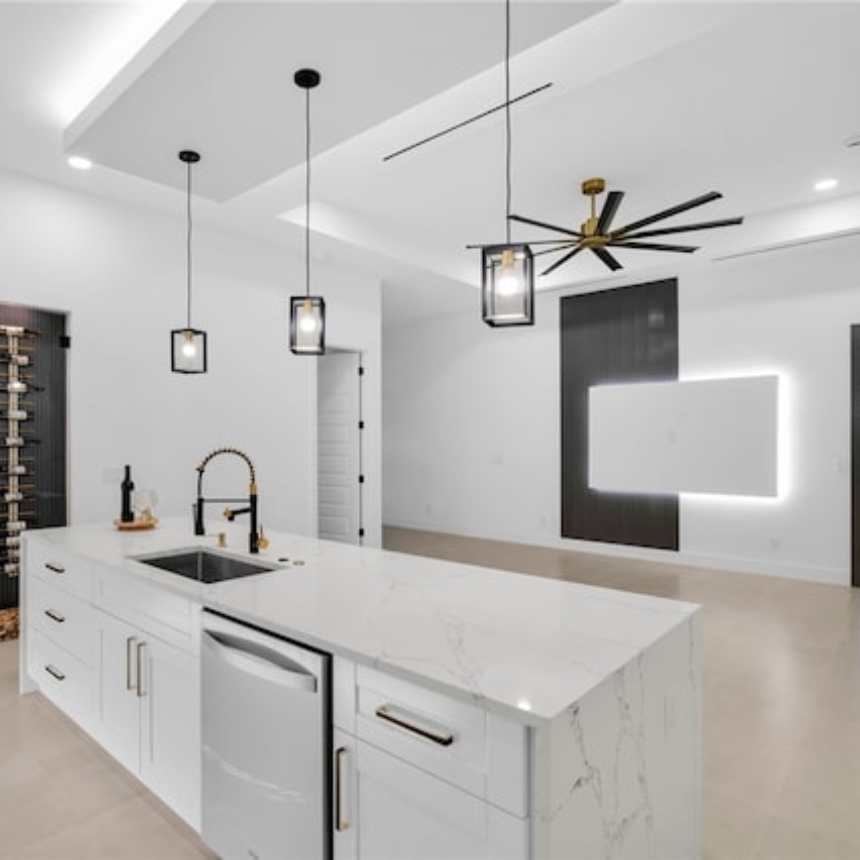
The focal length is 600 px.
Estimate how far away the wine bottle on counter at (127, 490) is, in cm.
325.4
